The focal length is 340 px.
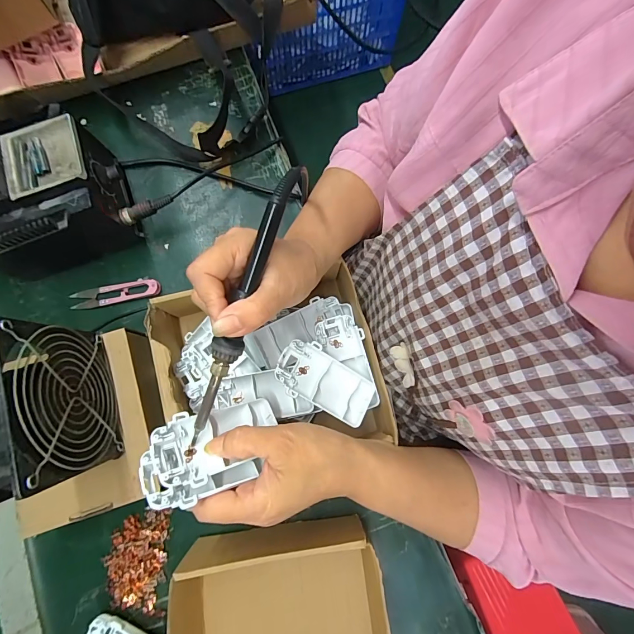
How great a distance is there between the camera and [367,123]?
0.364 meters

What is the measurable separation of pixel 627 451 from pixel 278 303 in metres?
0.219

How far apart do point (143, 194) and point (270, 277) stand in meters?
0.292

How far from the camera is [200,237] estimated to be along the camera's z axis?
425mm

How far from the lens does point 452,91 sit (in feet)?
0.712

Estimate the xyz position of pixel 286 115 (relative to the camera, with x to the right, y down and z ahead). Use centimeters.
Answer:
(-11.3, -75.3, 129.3)

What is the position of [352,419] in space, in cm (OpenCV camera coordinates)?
(3.3, 9.5, 31.8)

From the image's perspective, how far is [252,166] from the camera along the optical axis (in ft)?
1.453

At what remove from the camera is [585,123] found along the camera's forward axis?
0.528ft

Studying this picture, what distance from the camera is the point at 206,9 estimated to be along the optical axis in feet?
1.435

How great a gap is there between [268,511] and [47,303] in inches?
14.24

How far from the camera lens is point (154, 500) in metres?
0.220

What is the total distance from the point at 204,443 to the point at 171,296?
14.8cm

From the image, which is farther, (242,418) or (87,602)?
(87,602)

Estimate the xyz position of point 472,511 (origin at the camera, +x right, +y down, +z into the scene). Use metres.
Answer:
(0.133, 0.167, 0.294)

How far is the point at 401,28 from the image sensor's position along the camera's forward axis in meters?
1.223

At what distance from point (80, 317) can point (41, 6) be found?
1.187 ft

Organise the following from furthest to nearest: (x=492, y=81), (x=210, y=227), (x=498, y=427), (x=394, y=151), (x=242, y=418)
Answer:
(x=210, y=227) > (x=394, y=151) > (x=242, y=418) > (x=498, y=427) > (x=492, y=81)

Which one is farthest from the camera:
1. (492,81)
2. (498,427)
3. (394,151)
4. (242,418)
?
(394,151)

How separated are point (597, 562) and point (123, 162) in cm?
59.6

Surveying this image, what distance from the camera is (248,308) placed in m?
0.230

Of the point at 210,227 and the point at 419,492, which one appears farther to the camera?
the point at 210,227
